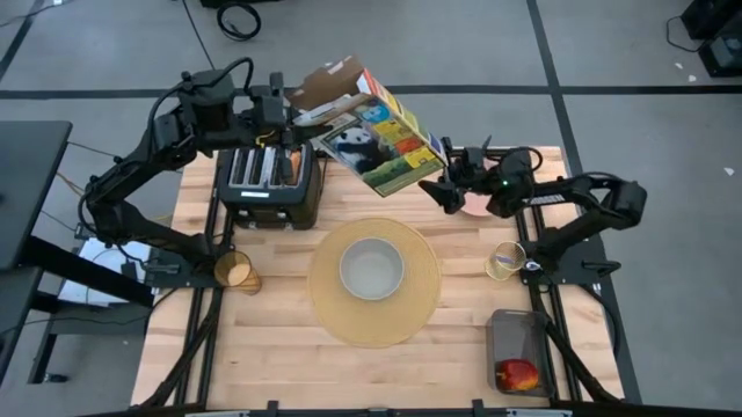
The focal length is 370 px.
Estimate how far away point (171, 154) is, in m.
0.548
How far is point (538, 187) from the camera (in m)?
0.788
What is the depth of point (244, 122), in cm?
57.8
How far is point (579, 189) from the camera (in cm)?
70.5
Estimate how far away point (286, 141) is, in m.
0.594
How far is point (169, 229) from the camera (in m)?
0.819
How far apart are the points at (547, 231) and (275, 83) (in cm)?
71.3
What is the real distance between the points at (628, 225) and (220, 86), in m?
0.732
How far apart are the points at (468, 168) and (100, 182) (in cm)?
67.5
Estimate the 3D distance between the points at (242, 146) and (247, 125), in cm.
3.7
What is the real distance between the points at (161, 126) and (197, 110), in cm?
8.2
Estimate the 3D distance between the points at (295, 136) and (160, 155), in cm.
20.2
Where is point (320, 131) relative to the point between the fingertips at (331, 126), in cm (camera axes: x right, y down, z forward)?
-1.6, 1.0, -1.1
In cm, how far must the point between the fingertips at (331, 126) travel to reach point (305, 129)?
4.7
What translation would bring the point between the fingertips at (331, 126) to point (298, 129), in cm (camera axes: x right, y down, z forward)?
-4.9, 1.1, -3.3
